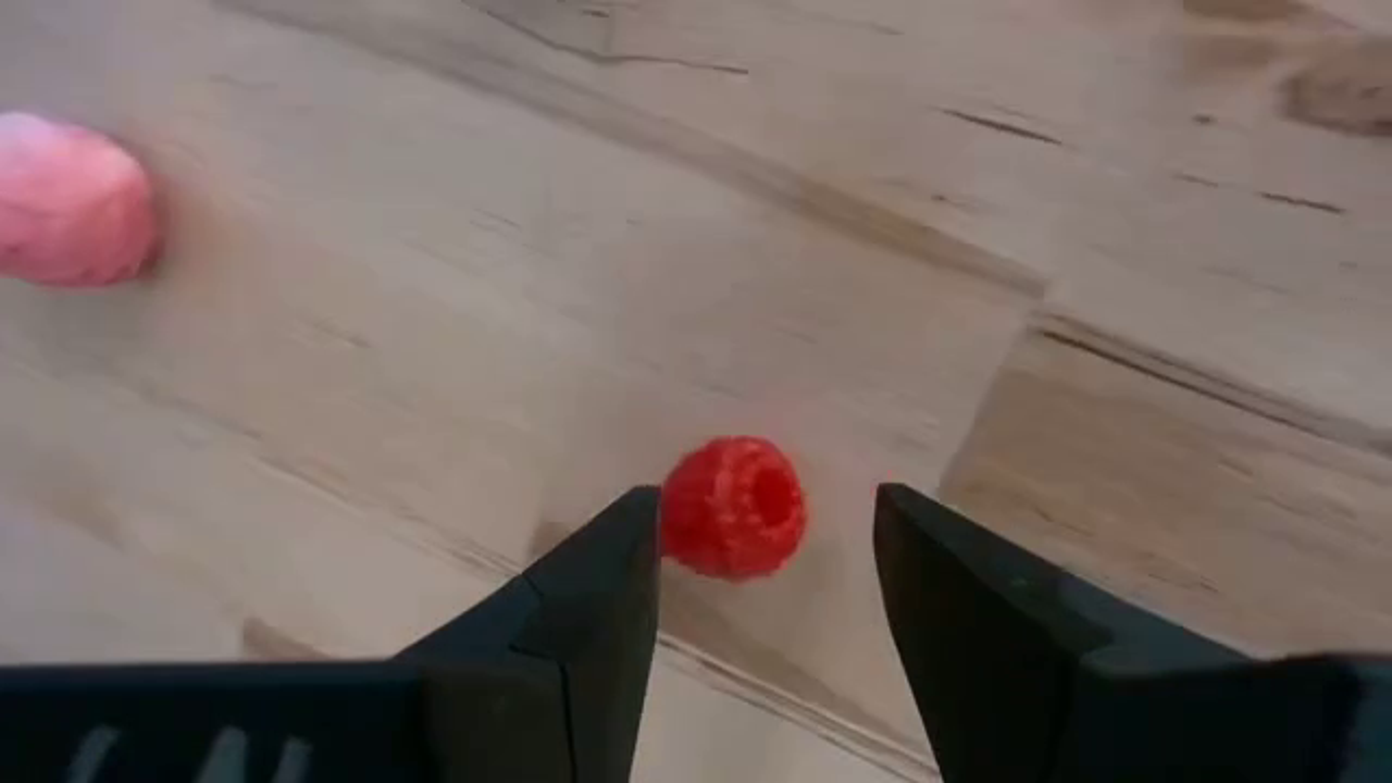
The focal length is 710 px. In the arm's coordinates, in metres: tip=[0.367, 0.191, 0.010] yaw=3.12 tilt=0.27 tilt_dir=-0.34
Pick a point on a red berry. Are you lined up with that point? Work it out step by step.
Red berry: pixel (731, 490)
Spot straight below the gripper: (790, 490)
Offset right in the picture ≈ -0.009 m
Offset up in the picture ≈ 0.001 m
Picture right, in the arm's axes = (cos(yaw), sin(yaw)) = (cos(3.12), sin(3.12)) = (-1.000, 0.022)
Picture up, in the arm's axes = (-sin(yaw), cos(yaw)) = (-0.022, -1.000)
Move = offset right · picture right + offset up · picture up = -0.009 · (-1.000, 0.022) + 0.001 · (-0.022, -1.000) = (0.009, -0.001) m
Target = tip + move = (0.367, 0.191) + (0.009, -0.001) = (0.376, 0.190) m
Length of the move = √(0.009² + (-0.001)²) = 0.009 m
Lined up (within 0.02 m)? 0.009 < 0.02, so yes
